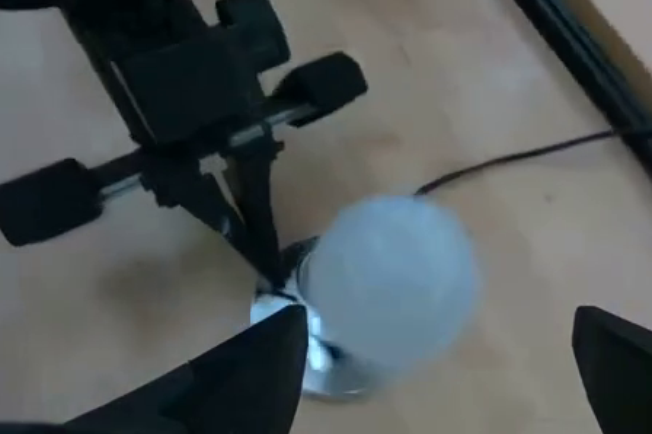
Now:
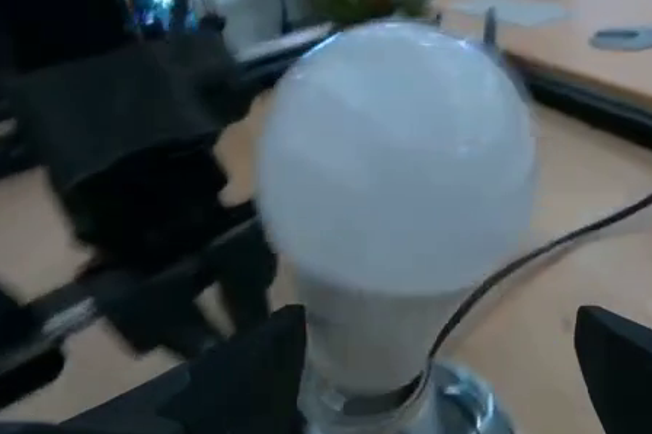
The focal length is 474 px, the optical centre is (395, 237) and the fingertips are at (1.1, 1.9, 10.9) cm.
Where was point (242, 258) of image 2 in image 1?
[255, 150]
